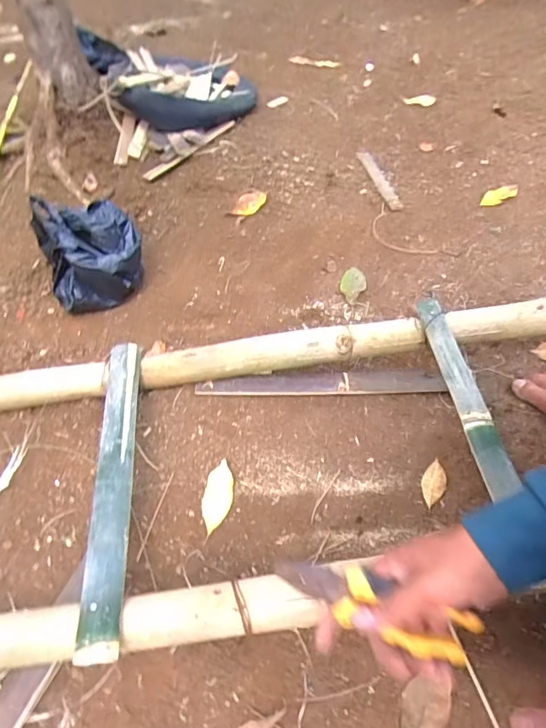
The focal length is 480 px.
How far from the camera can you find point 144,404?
712 mm

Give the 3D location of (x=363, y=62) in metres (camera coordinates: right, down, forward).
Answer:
(0.294, -0.975, 1.568)

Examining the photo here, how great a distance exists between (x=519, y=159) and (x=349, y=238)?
0.492 m

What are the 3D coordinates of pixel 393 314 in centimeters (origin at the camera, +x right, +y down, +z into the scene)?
(20.2, -8.4, 81.5)

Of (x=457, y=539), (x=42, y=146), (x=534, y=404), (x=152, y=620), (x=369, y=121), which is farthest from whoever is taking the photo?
(x=369, y=121)

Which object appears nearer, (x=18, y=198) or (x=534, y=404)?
(x=534, y=404)

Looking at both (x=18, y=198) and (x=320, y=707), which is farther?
(x=18, y=198)

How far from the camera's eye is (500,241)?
914mm

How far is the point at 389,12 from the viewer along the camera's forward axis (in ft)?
6.221

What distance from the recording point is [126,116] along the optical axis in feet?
3.594

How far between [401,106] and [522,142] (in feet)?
1.199

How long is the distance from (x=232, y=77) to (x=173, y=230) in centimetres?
54.6

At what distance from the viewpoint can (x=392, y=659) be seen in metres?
0.353

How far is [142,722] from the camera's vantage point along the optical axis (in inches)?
18.72

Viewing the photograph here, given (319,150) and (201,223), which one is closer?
(201,223)

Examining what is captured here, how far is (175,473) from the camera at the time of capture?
2.118 ft

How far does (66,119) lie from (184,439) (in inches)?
31.69

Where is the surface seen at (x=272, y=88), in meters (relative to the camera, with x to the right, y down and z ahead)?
(-0.003, -0.810, 1.421)

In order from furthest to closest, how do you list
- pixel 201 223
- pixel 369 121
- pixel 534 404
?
pixel 369 121, pixel 201 223, pixel 534 404

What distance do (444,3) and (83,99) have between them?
160.8 cm

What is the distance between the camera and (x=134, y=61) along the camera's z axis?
117.9 centimetres

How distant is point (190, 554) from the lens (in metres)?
0.578

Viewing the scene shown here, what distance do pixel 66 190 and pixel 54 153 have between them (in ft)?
0.342
